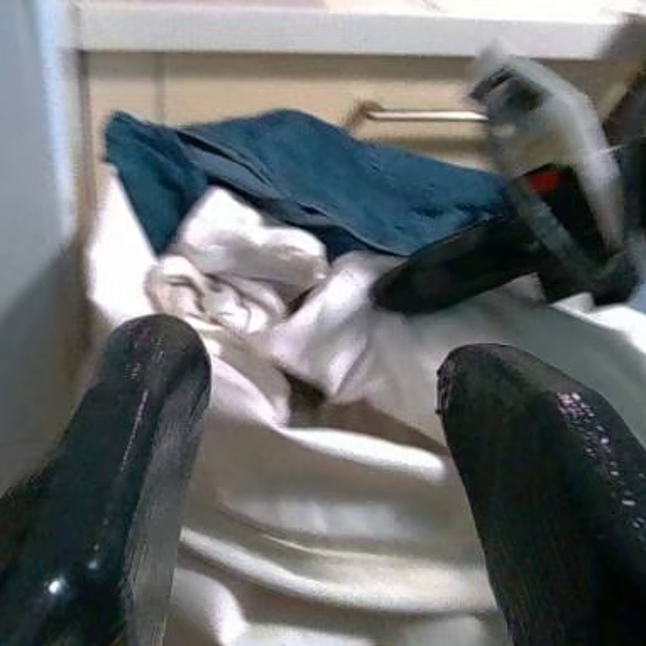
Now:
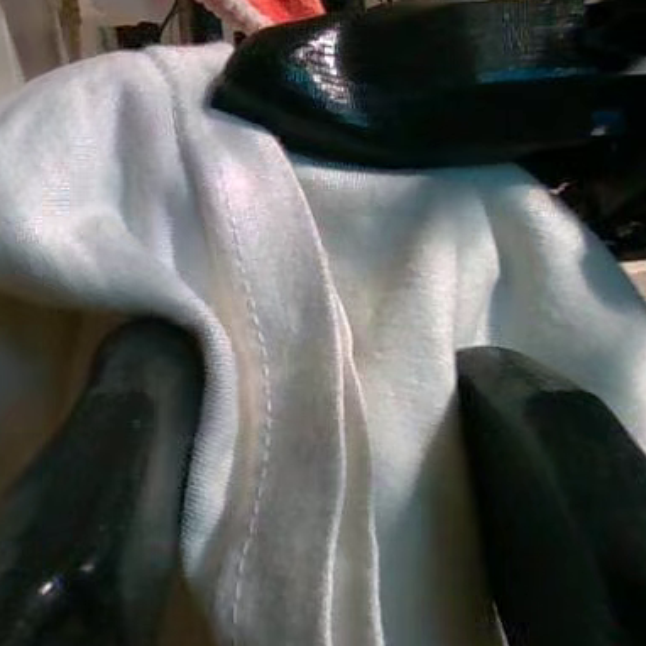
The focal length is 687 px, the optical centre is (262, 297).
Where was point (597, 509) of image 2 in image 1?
on the gripper
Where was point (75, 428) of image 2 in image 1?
on the gripper
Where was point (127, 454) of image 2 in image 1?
on the gripper
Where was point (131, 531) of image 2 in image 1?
on the gripper
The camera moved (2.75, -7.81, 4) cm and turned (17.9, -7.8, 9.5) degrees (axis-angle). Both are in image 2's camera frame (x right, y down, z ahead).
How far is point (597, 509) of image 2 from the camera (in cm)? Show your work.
Match in image 1: it moves with the camera, so can't triangulate
Estimated depth ≈ 6.2 cm
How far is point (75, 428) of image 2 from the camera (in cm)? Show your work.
Match in image 1: it moves with the camera, so can't triangulate
Estimated depth ≈ 7.2 cm
